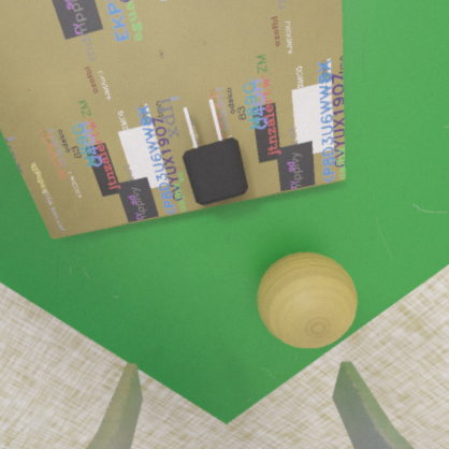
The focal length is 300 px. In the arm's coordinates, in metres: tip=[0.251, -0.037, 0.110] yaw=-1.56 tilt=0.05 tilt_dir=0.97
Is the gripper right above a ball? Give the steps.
Ball: at (306, 300)
Going straight down, the gripper lands at: (232, 273)
Gap right in the image ≈ 0.036 m
Gap up in the image ≈ 0.012 m (measured in the arm's xy plane; from this camera angle, the point appears below the landing spot)
Image right, in the arm's axes = (cos(yaw), sin(yaw)) = (cos(-1.56), sin(-1.56)) = (0.011, -1.000)
Image up, in the arm's axes = (-sin(yaw), cos(yaw)) = (1.000, 0.011)
Move = gap right × image right + gap up × image up = 0.036 × (0.011, -1.000) + 0.012 × (1.000, 0.011) = (0.012, -0.036) m
Goal = tip + move = (0.251, -0.037) + (0.012, -0.036) = (0.263, -0.073) m
Length of the move = √(0.012² + (-0.036)²) = 0.038 m
Lined up (within 0.02 m)? 0.038 ≥ 0.02, so no
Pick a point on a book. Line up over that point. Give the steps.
Book: at (133, 70)
Going straight down, the gripper lands at: (232, 273)
Gap right in the image ≈ -0.051 m
Gap up in the image ≈ 0.117 m
Image right, in the arm's axes = (cos(yaw), sin(yaw)) = (cos(-1.56), sin(-1.56)) = (0.011, -1.000)
Image up, in the arm's axes = (-sin(yaw), cos(yaw)) = (1.000, 0.011)
Move = gap right × image right + gap up × image up = -0.051 × (0.011, -1.000) + 0.117 × (1.000, 0.011) = (0.116, 0.052) m
Goal = tip + move = (0.251, -0.037) + (0.116, 0.052) = (0.367, 0.015) m
Length of the move = √(0.116² + 0.052²) = 0.127 m
Lined up before the move (within 0.02 m)? 0.127 ≥ 0.02, so no
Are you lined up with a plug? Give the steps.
Plug: at (215, 167)
Going straight down, the gripper lands at: (232, 273)
Gap right in the image ≈ -0.010 m
Gap up in the image ≈ 0.073 m
Image right, in the arm's axes = (cos(yaw), sin(yaw)) = (cos(-1.56), sin(-1.56)) = (0.011, -1.000)
Image up, in the arm's axes = (-sin(yaw), cos(yaw)) = (1.000, 0.011)
Move = gap right × image right + gap up × image up = -0.010 × (0.011, -1.000) + 0.073 × (1.000, 0.011) = (0.073, 0.011) m
Goal = tip + move = (0.251, -0.037) + (0.073, 0.011) = (0.324, -0.026) m
Length of the move = √(0.073² + 0.011²) = 0.074 m
Lined up (within 0.02 m)? 0.074 ≥ 0.02, so no
